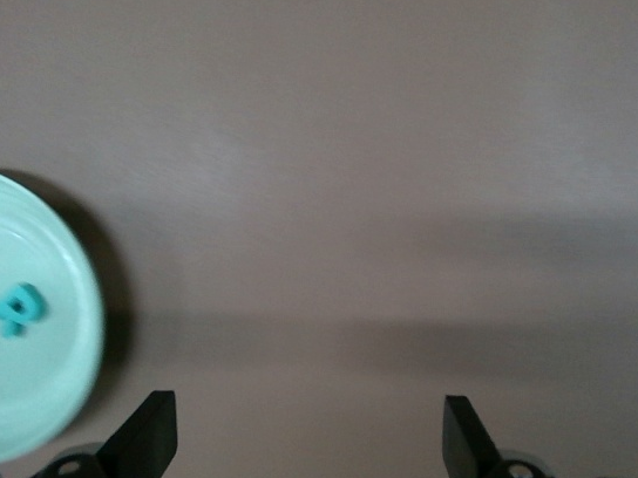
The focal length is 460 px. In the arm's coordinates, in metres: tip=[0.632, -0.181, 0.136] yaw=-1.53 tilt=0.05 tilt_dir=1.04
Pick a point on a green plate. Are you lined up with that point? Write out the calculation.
Green plate: at (31, 429)
Spot straight below the gripper: (332, 324)
Gap right in the image ~ -0.204 m
Gap up in the image ~ -0.067 m
Image right, in the arm's axes = (cos(yaw), sin(yaw)) = (cos(-1.53), sin(-1.53)) = (0.041, -0.999)
Image up, in the arm's axes = (-sin(yaw), cos(yaw)) = (0.999, 0.041)
Move = gap right * image right + gap up * image up = -0.204 * (0.041, -0.999) + (-0.067) * (0.999, 0.041) = (-0.075, 0.201) m
New position = tip + move = (0.632, -0.181) + (-0.075, 0.201) = (0.557, 0.020) m
Distance to move = sqrt((-0.075)**2 + 0.201**2) = 0.215 m
Lined up (within 0.02 m)? 0.215 >= 0.02, so no
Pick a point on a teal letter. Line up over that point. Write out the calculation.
Teal letter: at (14, 308)
Spot straight below the gripper: (332, 324)
Gap right in the image ~ -0.213 m
Gap up in the image ~ 0.015 m
Image right, in the arm's axes = (cos(yaw), sin(yaw)) = (cos(-1.53), sin(-1.53)) = (0.041, -0.999)
Image up, in the arm's axes = (-sin(yaw), cos(yaw)) = (0.999, 0.041)
Move = gap right * image right + gap up * image up = -0.213 * (0.041, -0.999) + 0.015 * (0.999, 0.041) = (0.006, 0.213) m
New position = tip + move = (0.632, -0.181) + (0.006, 0.213) = (0.638, 0.032) m
Distance to move = sqrt(0.006**2 + 0.213**2) = 0.213 m
Lined up already (within 0.02 m)? 0.213 >= 0.02, so no
